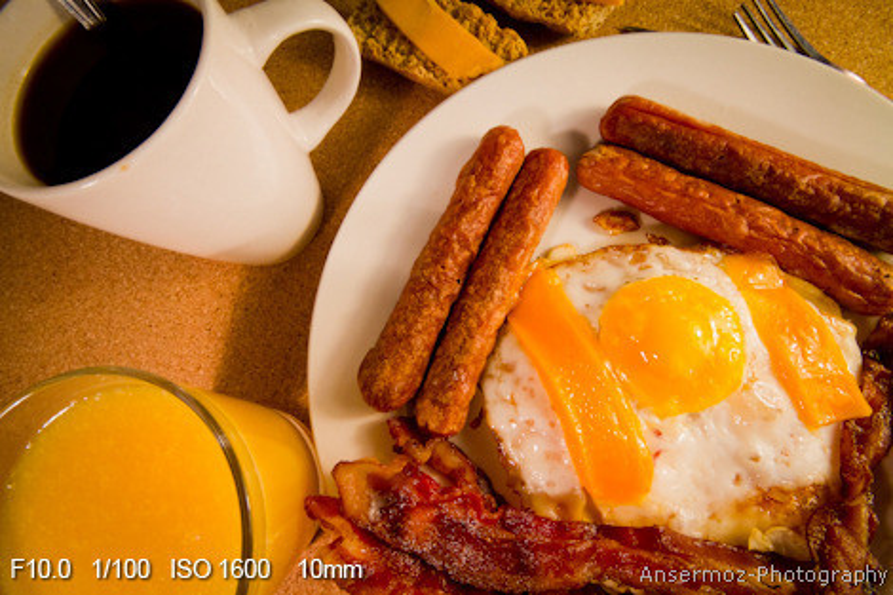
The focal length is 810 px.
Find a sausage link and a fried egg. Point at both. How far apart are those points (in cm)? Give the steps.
Sausage link: at (489, 293), depth ≈ 24.8 cm
Fried egg: at (675, 398), depth ≈ 24.6 cm
Offset in the image plane ≈ 6.5 cm
Depth offset = 24.8 − 24.6 = 0.2 cm
Total distance = √(offset in the image plane² + depth offset²) = √(6.5² + 0.2²) = 6.5 cm
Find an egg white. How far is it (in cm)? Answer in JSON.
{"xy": [690, 451], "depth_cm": 24.8}
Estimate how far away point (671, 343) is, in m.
0.245
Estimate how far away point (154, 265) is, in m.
0.288
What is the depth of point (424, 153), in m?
0.266
